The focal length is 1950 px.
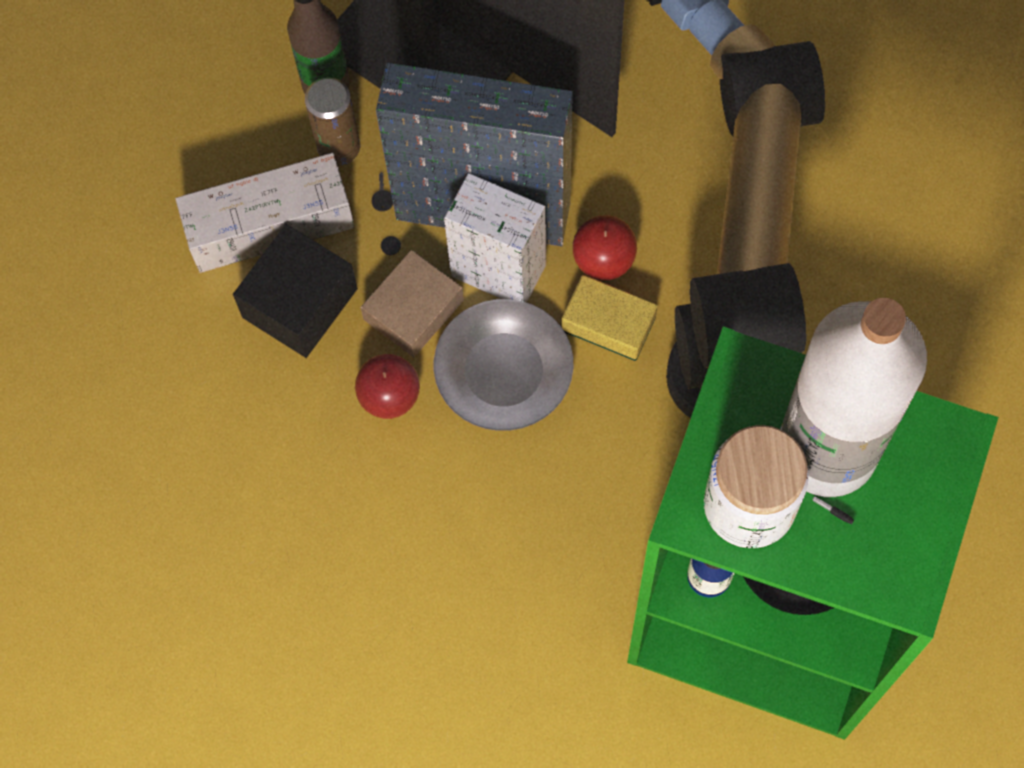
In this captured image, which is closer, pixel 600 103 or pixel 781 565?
pixel 781 565

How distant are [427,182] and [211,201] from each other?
26.2cm

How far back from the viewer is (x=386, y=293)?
2.278 metres

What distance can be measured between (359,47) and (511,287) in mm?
392

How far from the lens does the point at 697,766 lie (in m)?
2.129

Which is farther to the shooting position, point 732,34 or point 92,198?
point 92,198

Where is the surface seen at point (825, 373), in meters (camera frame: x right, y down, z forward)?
(0.235, -0.008, 1.460)

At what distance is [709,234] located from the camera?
7.676ft

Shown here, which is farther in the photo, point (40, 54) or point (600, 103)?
point (40, 54)

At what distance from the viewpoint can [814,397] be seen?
4.915 ft

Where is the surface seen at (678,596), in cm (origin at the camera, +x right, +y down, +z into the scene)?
(16.4, 20.9, 191.7)

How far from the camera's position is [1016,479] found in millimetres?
2230

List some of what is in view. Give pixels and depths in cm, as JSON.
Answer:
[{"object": "key", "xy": [382, 197], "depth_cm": 236.2}, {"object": "box", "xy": [412, 303], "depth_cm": 227.3}]

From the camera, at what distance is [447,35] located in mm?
2426

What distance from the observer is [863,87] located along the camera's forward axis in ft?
7.877

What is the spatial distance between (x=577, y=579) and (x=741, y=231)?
449mm

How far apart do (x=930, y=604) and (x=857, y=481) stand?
0.120 m

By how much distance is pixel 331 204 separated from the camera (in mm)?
2285
